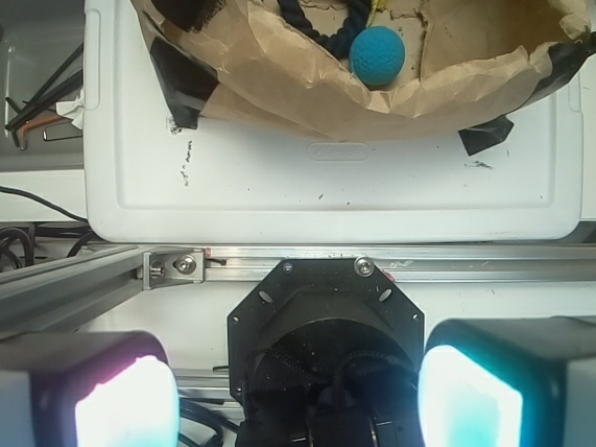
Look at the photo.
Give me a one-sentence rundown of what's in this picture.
A top-down view of a white plastic bin lid with a crumpled brown paper bin taped onto it, holding a blue ball and a dark rope, with a black robot mount on metal rails below and two glowing gripper fingers at the bottom corners.
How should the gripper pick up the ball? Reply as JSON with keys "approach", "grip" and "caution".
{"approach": "from above", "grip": "fingers on opposite sides of the ball, light force", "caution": "avoid snagging the paper edge or the rope next to it"}
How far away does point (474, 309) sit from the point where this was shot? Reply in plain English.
I'd estimate 29.0 centimetres.
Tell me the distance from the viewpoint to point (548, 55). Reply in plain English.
It's roughly 16.7 centimetres from the lens.
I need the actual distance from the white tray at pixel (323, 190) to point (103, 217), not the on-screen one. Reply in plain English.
About 19.3 centimetres.
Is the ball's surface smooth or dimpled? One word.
Dimpled
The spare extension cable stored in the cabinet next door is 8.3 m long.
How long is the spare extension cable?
The spare extension cable is 8.3 m long.
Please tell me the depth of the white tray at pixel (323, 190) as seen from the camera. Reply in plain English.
The depth is 29.0 centimetres.
